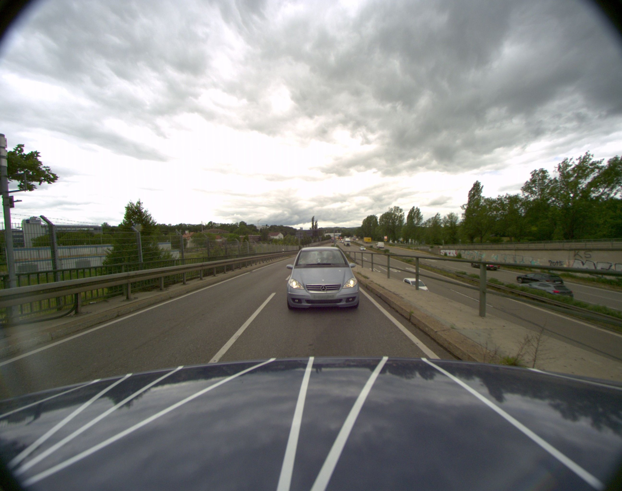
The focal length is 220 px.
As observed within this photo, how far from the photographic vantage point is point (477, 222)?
55979 millimetres

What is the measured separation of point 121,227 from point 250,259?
856 cm

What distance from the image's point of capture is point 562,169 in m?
43.5

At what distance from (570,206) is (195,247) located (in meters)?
60.3

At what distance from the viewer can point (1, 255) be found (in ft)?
13.4

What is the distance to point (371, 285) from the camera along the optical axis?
26.8 ft

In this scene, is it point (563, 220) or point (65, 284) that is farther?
point (563, 220)

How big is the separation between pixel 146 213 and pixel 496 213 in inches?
2414

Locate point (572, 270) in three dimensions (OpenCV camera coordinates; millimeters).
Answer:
(34919, 3071, 29305)

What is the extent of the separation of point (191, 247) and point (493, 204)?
64.2 m

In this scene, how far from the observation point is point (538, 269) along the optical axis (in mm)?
33845

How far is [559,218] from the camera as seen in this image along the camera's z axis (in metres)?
48.7

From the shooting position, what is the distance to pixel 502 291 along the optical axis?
23.1 meters

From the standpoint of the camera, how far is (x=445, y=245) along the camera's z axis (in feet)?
234

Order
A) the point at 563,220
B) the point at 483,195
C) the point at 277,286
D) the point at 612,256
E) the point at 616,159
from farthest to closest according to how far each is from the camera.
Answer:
the point at 483,195 → the point at 563,220 → the point at 616,159 → the point at 612,256 → the point at 277,286

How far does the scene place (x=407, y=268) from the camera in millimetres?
39934

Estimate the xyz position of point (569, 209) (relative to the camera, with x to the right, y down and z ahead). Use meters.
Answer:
(46.72, -6.94, 39.61)

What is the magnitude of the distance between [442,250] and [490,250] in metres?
17.6

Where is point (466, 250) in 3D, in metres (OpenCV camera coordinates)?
(35.90, 0.66, 50.88)

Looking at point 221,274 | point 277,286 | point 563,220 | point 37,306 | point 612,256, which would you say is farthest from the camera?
point 563,220

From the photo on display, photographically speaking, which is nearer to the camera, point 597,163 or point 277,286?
point 277,286

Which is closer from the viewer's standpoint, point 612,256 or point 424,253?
point 612,256

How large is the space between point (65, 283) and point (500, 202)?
65.6 meters
